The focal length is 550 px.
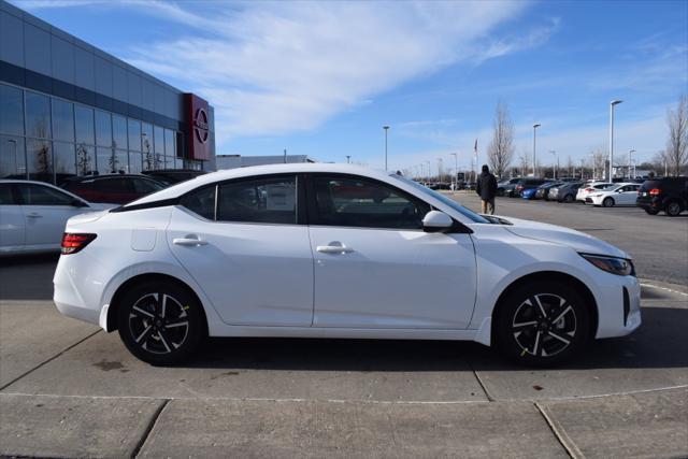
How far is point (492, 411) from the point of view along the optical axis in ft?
11.6

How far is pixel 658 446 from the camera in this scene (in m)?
3.13

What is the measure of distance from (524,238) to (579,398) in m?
1.23

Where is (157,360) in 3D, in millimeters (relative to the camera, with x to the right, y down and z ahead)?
(-1486, 1045, 4375)

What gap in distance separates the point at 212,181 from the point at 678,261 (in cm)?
894

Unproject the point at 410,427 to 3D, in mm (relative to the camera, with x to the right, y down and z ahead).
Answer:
(403, 1205, 3346)

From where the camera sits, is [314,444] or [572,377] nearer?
[314,444]

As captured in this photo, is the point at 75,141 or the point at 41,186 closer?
the point at 41,186

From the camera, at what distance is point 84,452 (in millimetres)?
3123

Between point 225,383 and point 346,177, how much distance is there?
6.03 ft

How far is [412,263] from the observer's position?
4.14 m

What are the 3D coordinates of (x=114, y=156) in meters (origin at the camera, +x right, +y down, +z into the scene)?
(-10.04, -3.20, 24.02)

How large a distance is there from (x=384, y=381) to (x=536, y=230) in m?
1.72

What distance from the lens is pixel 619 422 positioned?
3375 millimetres

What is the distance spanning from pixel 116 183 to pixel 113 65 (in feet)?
43.5

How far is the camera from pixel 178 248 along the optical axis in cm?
427

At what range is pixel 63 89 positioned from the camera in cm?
1992

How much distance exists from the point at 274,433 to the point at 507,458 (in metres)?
1.35

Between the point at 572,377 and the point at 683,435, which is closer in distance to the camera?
the point at 683,435

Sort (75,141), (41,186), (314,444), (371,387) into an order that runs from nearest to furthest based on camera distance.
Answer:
(314,444), (371,387), (41,186), (75,141)

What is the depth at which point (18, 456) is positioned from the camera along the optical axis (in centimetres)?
309

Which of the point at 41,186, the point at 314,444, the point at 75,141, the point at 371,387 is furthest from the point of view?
the point at 75,141

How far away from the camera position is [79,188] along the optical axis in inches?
507
